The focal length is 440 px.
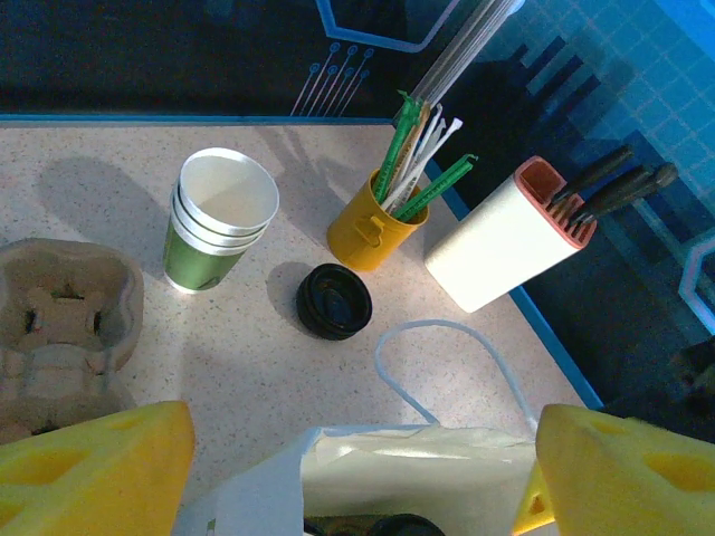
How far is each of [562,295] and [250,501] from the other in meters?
0.71

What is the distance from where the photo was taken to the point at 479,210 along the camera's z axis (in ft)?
1.98

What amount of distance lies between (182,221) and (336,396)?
0.25 m

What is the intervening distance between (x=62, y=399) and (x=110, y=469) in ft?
0.94

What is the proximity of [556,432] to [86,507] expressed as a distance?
0.266 feet

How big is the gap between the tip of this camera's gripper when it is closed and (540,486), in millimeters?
90

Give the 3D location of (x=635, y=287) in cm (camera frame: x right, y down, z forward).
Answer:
(43.8, 3.2, 68.0)

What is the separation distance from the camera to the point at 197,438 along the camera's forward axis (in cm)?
39.2

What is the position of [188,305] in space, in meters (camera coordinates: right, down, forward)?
(-0.177, 0.040, 0.454)

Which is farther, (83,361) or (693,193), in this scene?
(693,193)

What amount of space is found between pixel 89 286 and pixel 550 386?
65.2 cm

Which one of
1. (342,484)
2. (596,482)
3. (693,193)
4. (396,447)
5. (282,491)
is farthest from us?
(693,193)

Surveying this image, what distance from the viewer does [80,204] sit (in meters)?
0.45

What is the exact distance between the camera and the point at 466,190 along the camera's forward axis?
2.821 ft

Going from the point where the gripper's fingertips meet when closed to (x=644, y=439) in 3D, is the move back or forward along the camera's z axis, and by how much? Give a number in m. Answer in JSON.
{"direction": "back", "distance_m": 0.020}

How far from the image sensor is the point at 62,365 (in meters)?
0.30

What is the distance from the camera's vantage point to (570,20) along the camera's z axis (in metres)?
0.67

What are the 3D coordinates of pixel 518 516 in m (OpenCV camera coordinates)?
(0.056, 0.087, 0.150)

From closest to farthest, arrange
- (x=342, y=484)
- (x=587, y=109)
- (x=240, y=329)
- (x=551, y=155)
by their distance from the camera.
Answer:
(x=342, y=484) < (x=240, y=329) < (x=587, y=109) < (x=551, y=155)

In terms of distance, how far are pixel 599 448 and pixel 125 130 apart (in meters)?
0.60

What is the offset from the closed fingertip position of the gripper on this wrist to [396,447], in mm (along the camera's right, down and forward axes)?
(19, 62, 139)

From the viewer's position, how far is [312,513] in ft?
1.13

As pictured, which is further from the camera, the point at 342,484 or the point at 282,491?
the point at 342,484

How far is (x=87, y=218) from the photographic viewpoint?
447 mm

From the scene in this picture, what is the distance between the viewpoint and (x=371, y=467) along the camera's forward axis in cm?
26.9

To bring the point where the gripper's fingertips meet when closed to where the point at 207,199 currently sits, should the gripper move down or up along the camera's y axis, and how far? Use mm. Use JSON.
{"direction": "up", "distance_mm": 100}
